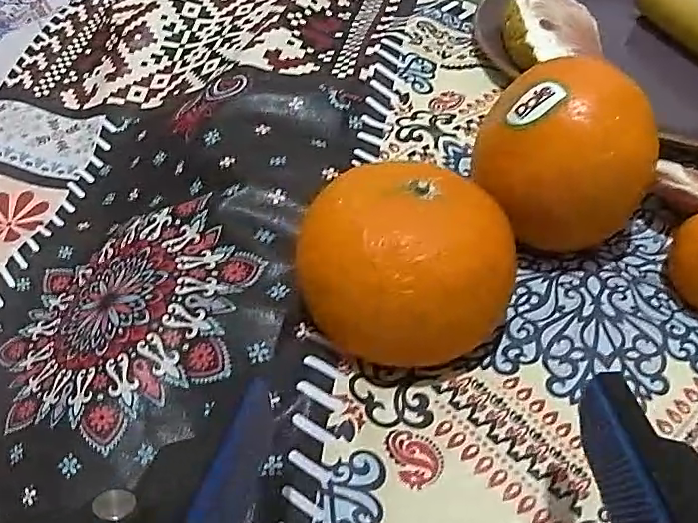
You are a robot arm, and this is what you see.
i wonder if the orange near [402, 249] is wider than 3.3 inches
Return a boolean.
false
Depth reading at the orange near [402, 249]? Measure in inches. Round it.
approximately 6 inches
